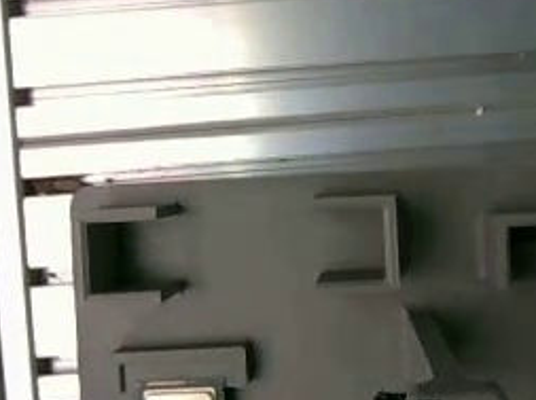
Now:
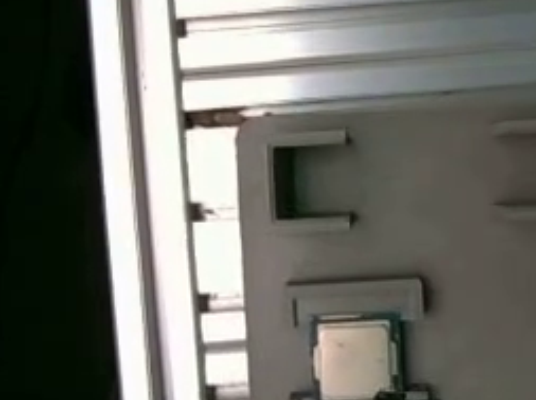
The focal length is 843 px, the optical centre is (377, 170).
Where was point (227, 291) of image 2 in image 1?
[65, 354]
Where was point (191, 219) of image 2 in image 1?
[30, 283]
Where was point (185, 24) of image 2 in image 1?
[25, 93]
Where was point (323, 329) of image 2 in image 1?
[149, 395]
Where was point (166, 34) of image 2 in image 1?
[4, 104]
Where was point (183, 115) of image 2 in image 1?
[22, 182]
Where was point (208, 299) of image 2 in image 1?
[49, 361]
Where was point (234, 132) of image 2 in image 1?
[69, 200]
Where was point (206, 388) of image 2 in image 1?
out of view
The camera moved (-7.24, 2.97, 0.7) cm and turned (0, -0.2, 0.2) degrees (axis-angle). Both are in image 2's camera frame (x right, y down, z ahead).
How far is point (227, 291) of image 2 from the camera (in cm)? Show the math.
Match in image 1: (65, 354)
Lens distortion: small
With the camera's turn undone = (65, 354) rotated by (0, 0.2, -0.2) degrees = (69, 355)
Shift in x = 69 - 227 = -158 px
Pixels from centre = 69 - 377 = -308 px
Depth = (focal length × move right - pixels from centre × move ahead) / shift = (843 × (-7.24) - (-308) × 0.7) / (-158) = (-6103.32 - (-215.6)) / (-158) = -5887.72 / (-158) = 37.3 cm
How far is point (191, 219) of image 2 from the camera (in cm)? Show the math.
Match in image 1: (30, 283)
Lens distortion: small
With the camera's turn undone = (30, 283) rotated by (0, 0.2, -0.2) degrees = (34, 284)
Shift in x = 34 - 191 = -157 px
Pixels from centre = 34 - 377 = -343 px
Depth = (focal length × move right - pixels from centre × move ahead) / shift = (843 × (-7.24) - (-343) × 0.7) / (-157) = (-6103.32 - (-240.1)) / (-157) = -5863.22 / (-157) = 37.3 cm
